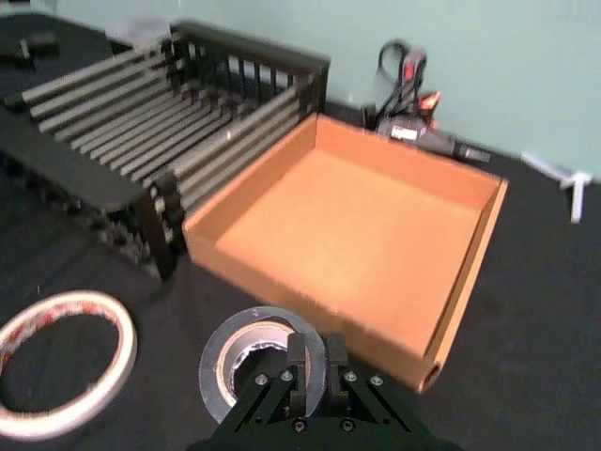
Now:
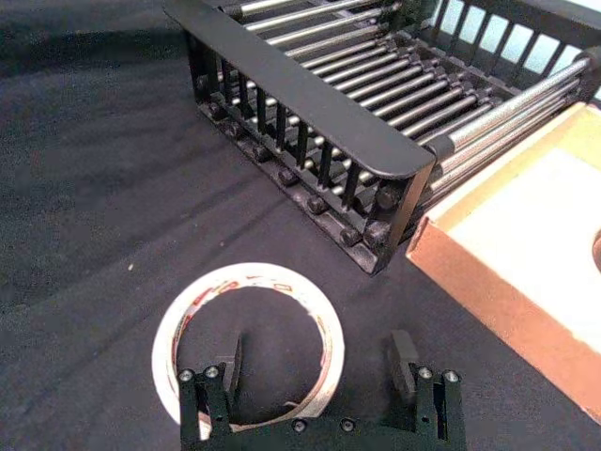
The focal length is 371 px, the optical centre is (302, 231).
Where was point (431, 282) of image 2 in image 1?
[210, 273]
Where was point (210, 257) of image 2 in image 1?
[28, 302]
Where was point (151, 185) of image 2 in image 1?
out of view
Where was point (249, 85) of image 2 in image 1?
hidden
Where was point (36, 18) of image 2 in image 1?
out of view
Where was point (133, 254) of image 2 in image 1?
out of view
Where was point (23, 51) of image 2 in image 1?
out of view
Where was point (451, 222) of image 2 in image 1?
[218, 225]
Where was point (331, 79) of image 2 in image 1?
[131, 133]
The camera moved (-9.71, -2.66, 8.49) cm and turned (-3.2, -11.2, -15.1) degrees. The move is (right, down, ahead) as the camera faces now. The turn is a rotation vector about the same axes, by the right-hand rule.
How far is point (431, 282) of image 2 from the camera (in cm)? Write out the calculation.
Same point in image 1: (210, 273)
Lens distortion: small
Corrected for the turn = (210, 273) rotated by (3.2, 11.2, 15.1) degrees = (279, 236)
Disparity in x = 279 − 431 = -152 px
Pixels from centre = 279 − 302 = -23 px
Depth = (focal length × move right − pixels from centre × move ahead) ÷ disparity = (371 × (-9.71) − (-23) × 8.49) ÷ (-152) = (-3602.41 − (-195.27)) ÷ (-152) = -3407.14 ÷ (-152) = 22.4 cm
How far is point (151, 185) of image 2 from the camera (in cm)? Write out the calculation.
Same point in image 1: out of view, so can't triangulate
Depth by eye ≈ 26.0 cm
